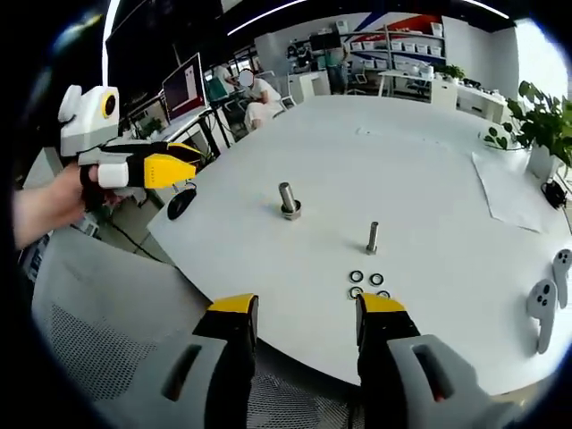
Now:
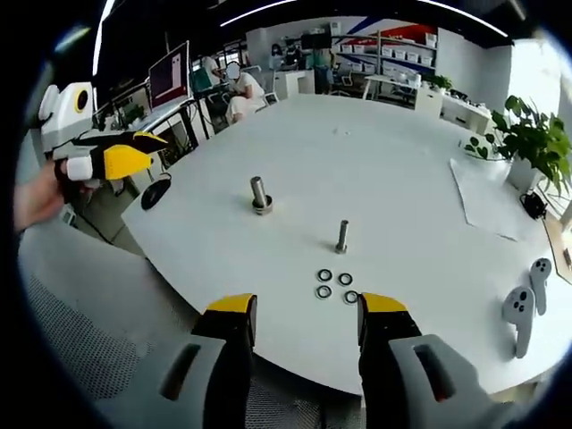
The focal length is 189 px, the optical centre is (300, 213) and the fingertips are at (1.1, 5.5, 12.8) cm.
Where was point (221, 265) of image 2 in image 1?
[251, 271]
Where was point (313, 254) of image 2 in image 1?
[343, 256]
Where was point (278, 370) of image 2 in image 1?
[308, 370]
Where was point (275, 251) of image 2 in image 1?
[306, 255]
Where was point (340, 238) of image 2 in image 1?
[371, 239]
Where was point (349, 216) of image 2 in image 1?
[378, 218]
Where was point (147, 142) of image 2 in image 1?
[181, 152]
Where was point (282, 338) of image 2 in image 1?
[313, 339]
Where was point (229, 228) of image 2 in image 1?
[259, 234]
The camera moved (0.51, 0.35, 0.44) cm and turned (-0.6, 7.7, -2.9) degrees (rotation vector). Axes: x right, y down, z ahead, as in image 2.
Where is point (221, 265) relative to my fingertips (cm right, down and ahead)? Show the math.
In image 1: (251, 271)
Lens distortion: small
Without the rotation = (251, 271) rotated by (0.6, -7.7, 2.9) degrees = (220, 268)
Parallax in y = 268 - 265 = 3 px, too small to triangulate
Depth ≈ 26.1 cm
Right of the camera ≈ -12.0 cm
Down from the camera ≈ 8.0 cm
Offset = (right, down, depth) - fingertips = (-12.0, 8.0, 26.1) - (1.1, 5.5, 12.8) = (-13.1, 2.5, 13.3) cm
Between the fingers? no
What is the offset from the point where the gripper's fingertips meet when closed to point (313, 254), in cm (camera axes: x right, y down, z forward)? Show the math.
In image 1: (343, 256)
Lens distortion: small
Without the rotation = (343, 256) rotated by (0.6, -7.7, 2.9) degrees = (315, 255)
Parallax in x = 315 - 313 = 2 px, too small to triangulate
Depth ≈ 26.6 cm
Right of the camera = (x - centre x) × depth / focal length = (313 - 300) × 26.6 / 189 = 1.8 cm
Down from the camera = (y - centre y) × depth / focal length = (254 - 213) × 26.6 / 189 = 5.8 cm
Offset = (right, down, depth) - fingertips = (1.8, 5.8, 26.6) - (1.1, 5.5, 12.8) = (0.7, 0.3, 13.8) cm
Between the fingers? no
